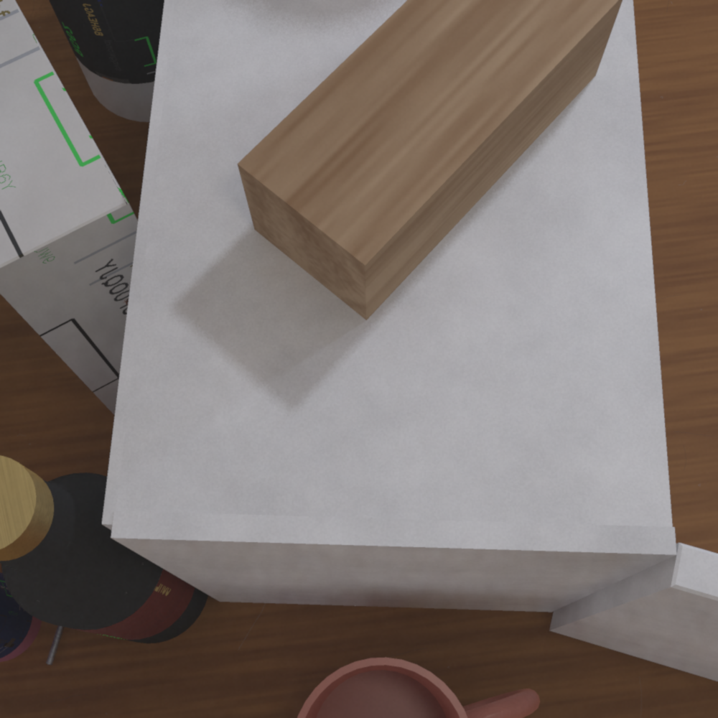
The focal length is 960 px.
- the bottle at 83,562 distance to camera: 0.341m.
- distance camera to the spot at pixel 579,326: 0.318m.
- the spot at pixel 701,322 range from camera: 0.552m.
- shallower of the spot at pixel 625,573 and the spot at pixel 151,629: The spot at pixel 625,573.
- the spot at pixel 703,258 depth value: 0.565m.
